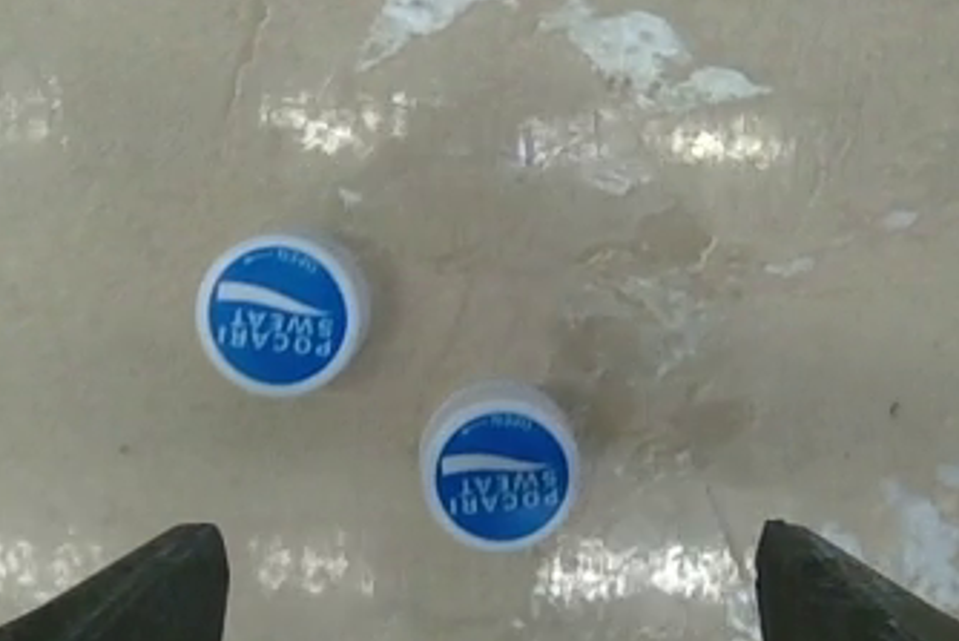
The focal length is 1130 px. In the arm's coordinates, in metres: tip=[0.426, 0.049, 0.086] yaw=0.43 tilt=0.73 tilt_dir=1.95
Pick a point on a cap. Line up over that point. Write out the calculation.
Cap: at (498, 452)
Spot straight below the gripper: (479, 467)
Offset right in the image ≈ 0.003 m
Offset up in the image ≈ 0.003 m
Image right, in the arm's axes = (cos(yaw), sin(yaw)) = (cos(0.43), sin(0.43)) = (0.909, 0.417)
Image up, in the arm's axes = (-sin(yaw), cos(yaw)) = (-0.417, 0.909)
Move = offset right × image right + offset up × image up = 0.003 × (0.909, 0.417) + 0.003 × (-0.417, 0.909) = (0.001, 0.004) m
Target = tip + move = (0.426, 0.049) + (0.001, 0.004) = (0.427, 0.053) m
Length of the move = √(0.001² + 0.004²) = 0.004 m
Already lined up (within 0.02 m)? 0.004 < 0.02, so yes
